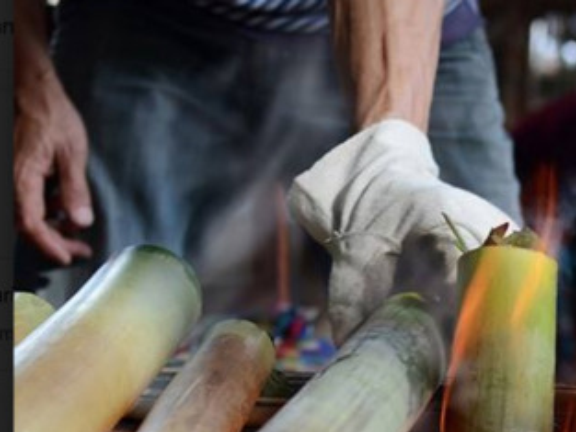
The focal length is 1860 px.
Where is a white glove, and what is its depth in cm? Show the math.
Position in the image: (387, 221)
Edges: (361, 133), (446, 311)
Apparent span = √((446 - 361)² + (311 - 133)²) = 197 px
True span ≈ 16.5 cm
Depth = focal length · true span / apparent span = 1860 · 16.5 / 197 = 155.8 cm
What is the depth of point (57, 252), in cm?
213.0
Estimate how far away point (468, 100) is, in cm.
227.4
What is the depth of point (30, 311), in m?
1.451
